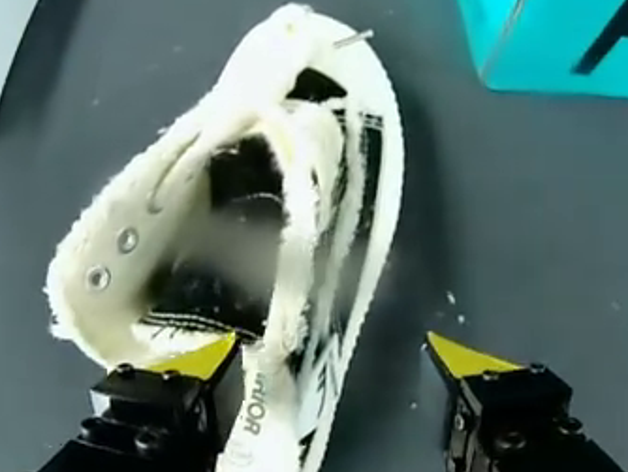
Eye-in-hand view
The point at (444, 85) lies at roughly 0.21 meters from the camera.
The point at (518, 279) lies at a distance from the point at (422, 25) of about 0.16 meters.
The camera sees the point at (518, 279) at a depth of 0.19 meters.
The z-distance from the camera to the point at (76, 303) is 0.12 meters.
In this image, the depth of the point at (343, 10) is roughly 0.23 meters.
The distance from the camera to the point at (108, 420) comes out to 0.07 meters.
